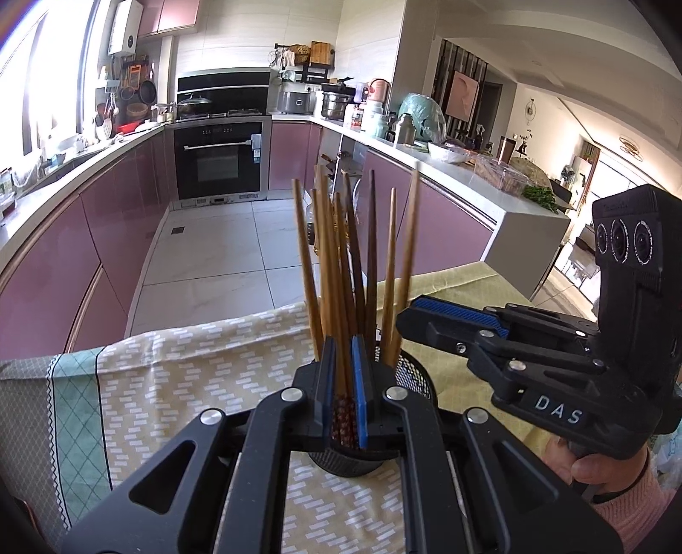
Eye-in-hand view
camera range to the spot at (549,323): 0.12 m
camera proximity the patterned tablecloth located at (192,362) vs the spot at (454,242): the patterned tablecloth located at (192,362)
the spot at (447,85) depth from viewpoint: 2.53 m
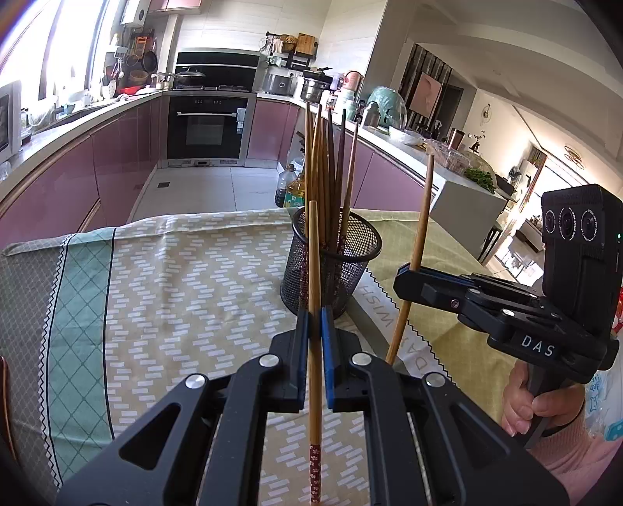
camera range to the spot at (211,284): 0.25 m
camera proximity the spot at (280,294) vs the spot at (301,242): the spot at (301,242)
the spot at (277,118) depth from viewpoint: 2.03 m
